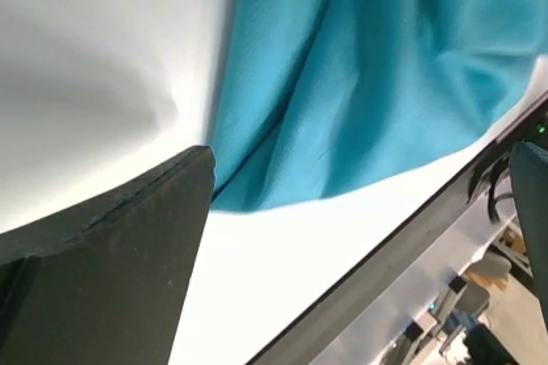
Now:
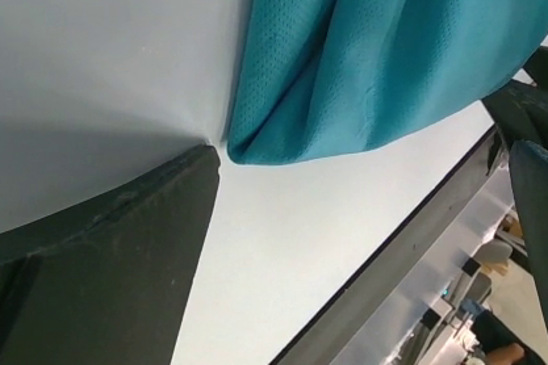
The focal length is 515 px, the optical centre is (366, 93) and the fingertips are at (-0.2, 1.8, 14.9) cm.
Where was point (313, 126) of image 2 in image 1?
[270, 184]
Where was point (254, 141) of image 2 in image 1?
[222, 192]
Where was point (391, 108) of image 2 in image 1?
[343, 169]
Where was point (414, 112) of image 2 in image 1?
[360, 172]
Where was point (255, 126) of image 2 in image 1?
[223, 181]
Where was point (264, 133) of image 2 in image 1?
[230, 187]
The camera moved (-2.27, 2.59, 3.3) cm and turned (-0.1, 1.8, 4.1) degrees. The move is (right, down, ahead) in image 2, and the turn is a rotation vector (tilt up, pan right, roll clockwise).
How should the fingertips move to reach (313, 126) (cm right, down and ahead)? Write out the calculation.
In image 1: (270, 184)
Lens distortion: small
With the camera's turn undone = (270, 184) rotated by (0.1, -1.8, -4.1) degrees = (260, 191)
Parallax in y = 191 - 126 = 65 px
Pixels from centre = 191 - 93 = 98 px
Depth = (focal length × move down - pixels from centre × move ahead) / parallax = (515 × 2.59 - 98 × 3.3) / 65 = (1333.85 - 323.4) / 65 = 1010.45 / 65 = 15.5 cm
Right of the camera = (x - centre x) × depth / focal length = (313 - 366) × 15.5 / 515 = -1.6 cm
Down from the camera = (y - centre y) × depth / focal length = (126 - 93) × 15.5 / 515 = 1.0 cm
From the fingertips = (right, down, depth) - fingertips = (-1.6, 1.0, 15.5) - (-0.2, 1.8, 14.9) = (-1.4, -0.8, 0.6) cm
Between the fingers? maybe
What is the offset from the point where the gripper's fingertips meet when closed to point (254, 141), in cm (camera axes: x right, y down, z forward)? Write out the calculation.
In image 1: (222, 192)
Lens distortion: small
With the camera's turn undone = (222, 192) rotated by (0.1, -1.8, -4.1) degrees = (212, 203)
Parallax in y = 203 - 141 = 62 px
Pixels from centre = 203 - 93 = 110 px
Depth = (focal length × move down - pixels from centre × move ahead) / parallax = (515 × 2.59 - 110 × 3.3) / 62 = (1333.85 - 363) / 62 = 970.85 / 62 = 15.7 cm
Right of the camera = (x - centre x) × depth / focal length = (254 - 366) × 15.7 / 515 = -3.4 cm
Down from the camera = (y - centre y) × depth / focal length = (141 - 93) × 15.7 / 515 = 1.5 cm
From the fingertips = (right, down, depth) - fingertips = (-3.4, 1.5, 15.7) - (-0.2, 1.8, 14.9) = (-3.2, -0.3, 0.8) cm
Between the fingers? maybe
